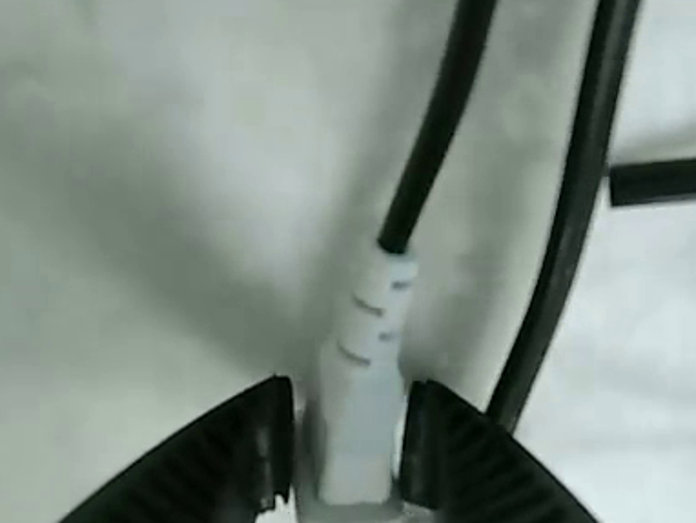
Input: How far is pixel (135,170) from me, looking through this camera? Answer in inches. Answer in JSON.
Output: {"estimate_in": 4.2}
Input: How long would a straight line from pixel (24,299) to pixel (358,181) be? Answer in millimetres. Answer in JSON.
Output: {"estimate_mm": 52}
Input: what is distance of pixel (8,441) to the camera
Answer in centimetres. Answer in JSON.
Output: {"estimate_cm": 13.7}
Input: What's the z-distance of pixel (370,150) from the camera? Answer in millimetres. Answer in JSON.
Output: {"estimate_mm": 104}
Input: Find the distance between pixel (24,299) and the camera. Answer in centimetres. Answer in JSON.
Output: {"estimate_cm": 11.9}
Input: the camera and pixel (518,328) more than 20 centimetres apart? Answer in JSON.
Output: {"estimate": false}
